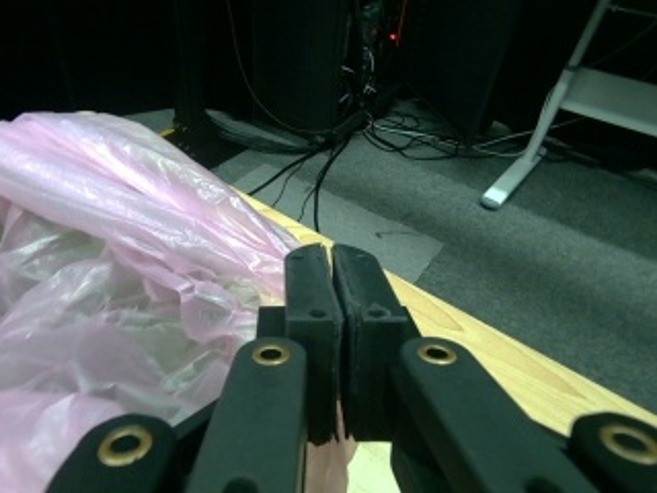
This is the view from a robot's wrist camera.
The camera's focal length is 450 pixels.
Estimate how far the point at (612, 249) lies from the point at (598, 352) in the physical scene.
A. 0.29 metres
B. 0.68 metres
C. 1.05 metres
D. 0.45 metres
D.
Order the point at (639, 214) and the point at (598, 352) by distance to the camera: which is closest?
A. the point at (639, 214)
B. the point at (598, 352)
B.
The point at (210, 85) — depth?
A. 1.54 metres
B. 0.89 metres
A.
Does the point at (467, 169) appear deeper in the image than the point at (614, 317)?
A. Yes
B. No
A.
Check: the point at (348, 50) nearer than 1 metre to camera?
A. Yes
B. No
B.
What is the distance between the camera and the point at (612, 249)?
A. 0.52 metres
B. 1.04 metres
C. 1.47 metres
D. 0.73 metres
C.
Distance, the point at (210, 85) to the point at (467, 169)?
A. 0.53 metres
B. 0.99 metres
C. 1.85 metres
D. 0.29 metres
B.
